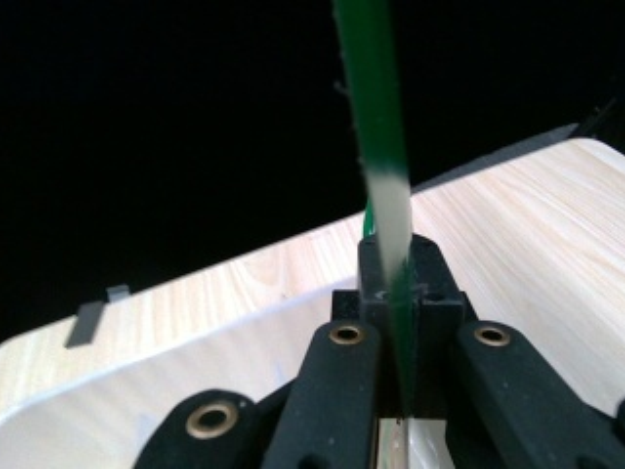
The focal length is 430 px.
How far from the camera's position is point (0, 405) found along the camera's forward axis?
1.116ft

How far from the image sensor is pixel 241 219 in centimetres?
94.0

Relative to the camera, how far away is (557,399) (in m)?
0.05

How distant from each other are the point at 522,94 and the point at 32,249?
1.14 m

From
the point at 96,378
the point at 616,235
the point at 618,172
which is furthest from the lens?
the point at 618,172

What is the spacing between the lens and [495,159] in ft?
3.64

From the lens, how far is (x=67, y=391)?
21.9 centimetres

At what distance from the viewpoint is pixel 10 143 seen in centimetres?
74.9

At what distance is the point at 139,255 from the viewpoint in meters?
0.93

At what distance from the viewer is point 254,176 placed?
0.89 meters

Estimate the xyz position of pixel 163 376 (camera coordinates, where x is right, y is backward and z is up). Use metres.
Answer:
(-0.077, -0.230, -0.074)

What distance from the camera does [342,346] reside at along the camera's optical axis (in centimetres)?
6.7

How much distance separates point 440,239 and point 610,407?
172mm

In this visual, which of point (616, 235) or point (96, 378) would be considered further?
point (616, 235)

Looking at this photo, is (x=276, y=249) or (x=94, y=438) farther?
(x=276, y=249)

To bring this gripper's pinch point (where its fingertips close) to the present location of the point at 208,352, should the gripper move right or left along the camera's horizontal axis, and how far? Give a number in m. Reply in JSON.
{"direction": "left", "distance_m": 0.073}

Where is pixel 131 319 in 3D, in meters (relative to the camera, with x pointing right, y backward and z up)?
(-0.152, -0.376, -0.072)

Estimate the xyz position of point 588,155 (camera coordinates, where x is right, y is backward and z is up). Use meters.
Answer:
(0.275, -0.396, 0.079)

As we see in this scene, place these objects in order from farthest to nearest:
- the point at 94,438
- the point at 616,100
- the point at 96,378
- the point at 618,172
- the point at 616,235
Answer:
1. the point at 616,100
2. the point at 618,172
3. the point at 616,235
4. the point at 94,438
5. the point at 96,378

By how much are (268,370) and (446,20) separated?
87.1 centimetres

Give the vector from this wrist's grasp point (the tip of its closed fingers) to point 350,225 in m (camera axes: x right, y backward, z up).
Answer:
(0.017, -0.285, 0.015)

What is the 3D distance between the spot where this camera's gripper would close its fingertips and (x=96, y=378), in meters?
0.18

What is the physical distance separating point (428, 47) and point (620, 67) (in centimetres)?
56.9

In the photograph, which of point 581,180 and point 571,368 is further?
point 581,180

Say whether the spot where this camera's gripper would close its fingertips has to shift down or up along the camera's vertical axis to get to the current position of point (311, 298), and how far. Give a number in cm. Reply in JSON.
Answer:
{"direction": "down", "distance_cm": 2.7}

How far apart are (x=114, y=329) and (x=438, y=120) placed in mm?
871

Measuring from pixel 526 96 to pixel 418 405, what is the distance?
3.774 feet
